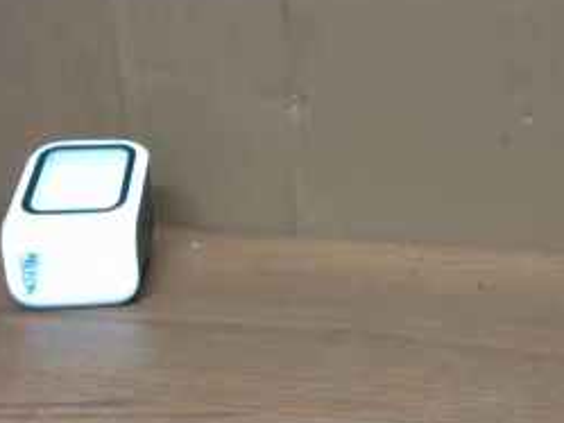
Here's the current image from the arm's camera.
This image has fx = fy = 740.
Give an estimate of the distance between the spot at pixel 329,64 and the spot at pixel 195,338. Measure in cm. 24.3
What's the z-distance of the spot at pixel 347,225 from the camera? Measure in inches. 25.4
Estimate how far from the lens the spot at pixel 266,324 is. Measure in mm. 515
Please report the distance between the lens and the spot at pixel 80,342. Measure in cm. 50.6
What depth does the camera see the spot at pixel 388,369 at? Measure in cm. 44.9
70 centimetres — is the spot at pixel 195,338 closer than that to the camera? yep
